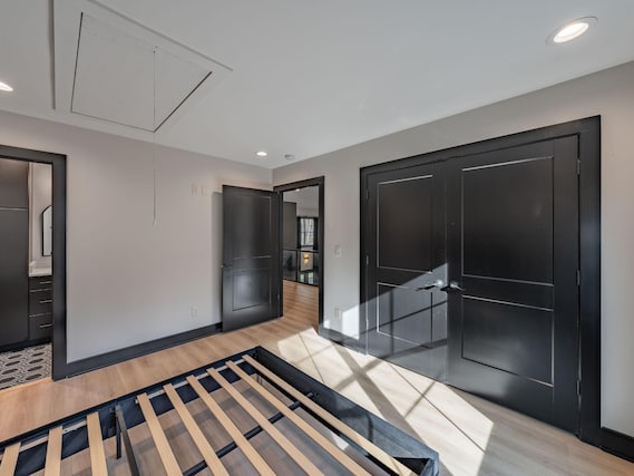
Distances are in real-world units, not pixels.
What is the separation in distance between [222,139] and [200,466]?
2788 mm

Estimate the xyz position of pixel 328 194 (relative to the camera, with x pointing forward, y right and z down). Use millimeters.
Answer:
(3336, 131, -557)

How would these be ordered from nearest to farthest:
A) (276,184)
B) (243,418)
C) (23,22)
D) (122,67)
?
(23,22) → (122,67) → (243,418) → (276,184)

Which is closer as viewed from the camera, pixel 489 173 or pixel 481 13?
pixel 481 13

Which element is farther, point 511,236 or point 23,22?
point 511,236

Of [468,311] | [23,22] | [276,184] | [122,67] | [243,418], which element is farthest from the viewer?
[276,184]

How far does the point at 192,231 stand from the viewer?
3.25 m

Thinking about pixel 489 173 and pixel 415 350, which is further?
pixel 415 350

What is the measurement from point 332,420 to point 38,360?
3.36m

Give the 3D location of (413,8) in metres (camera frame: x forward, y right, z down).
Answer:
(1.24, 0.45, -1.07)

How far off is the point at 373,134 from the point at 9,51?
273 centimetres

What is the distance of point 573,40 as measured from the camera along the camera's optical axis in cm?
149

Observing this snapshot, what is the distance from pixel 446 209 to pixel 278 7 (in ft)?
6.41

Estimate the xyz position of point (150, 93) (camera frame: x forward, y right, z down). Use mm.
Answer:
(1882, -1248, -1085)

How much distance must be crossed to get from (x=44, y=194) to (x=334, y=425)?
14.4ft

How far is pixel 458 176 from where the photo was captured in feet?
7.57

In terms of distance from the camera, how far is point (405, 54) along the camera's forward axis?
1.55 m

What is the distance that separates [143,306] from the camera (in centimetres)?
282

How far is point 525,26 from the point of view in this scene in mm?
1378

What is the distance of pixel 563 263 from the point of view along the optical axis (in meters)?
1.88

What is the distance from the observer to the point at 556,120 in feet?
6.24

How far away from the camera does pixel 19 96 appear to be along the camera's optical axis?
1.86 m

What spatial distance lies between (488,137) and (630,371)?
177 cm
